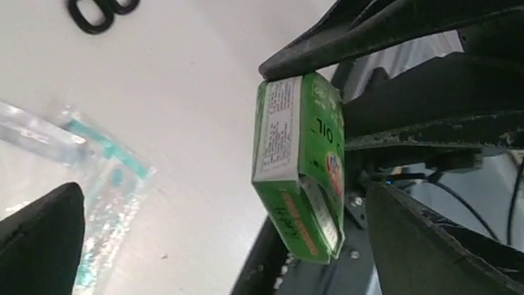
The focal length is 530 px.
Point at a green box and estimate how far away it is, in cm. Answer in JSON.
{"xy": [297, 141], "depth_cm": 15.1}
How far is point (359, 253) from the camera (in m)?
0.54
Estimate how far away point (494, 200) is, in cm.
81.5
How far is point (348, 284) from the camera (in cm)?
51.3
